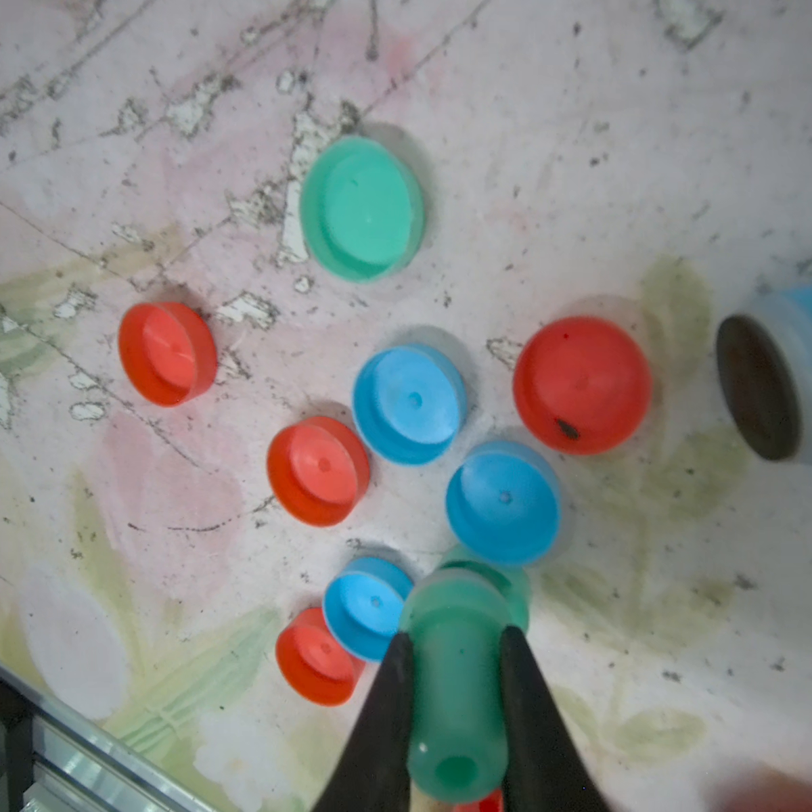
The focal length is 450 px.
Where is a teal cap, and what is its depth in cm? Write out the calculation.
Location: (363, 201)
Opposite edges: (319, 263), (402, 162)
Size in pixels = √((402 − 319)² + (263 − 162)²) = 131 px
Actual size ≈ 2.8 cm
Depth = focal length × actual size ÷ size in pixels = 450 × 2.8 ÷ 131 = 9.6 cm
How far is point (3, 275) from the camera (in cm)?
14.2
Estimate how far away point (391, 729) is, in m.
0.065
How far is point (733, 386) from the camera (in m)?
0.081
